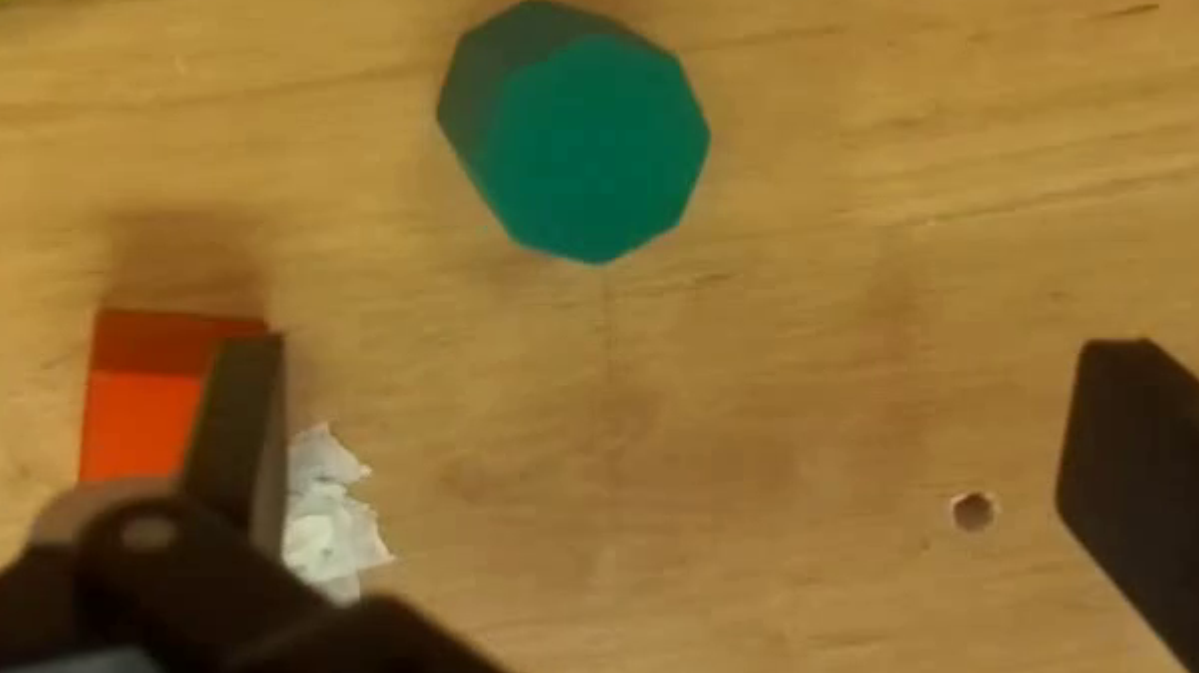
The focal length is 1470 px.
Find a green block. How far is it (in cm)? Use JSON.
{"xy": [564, 102], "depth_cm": 23.1}
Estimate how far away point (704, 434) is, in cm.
30.2
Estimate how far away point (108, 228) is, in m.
0.27
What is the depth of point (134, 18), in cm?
25.7
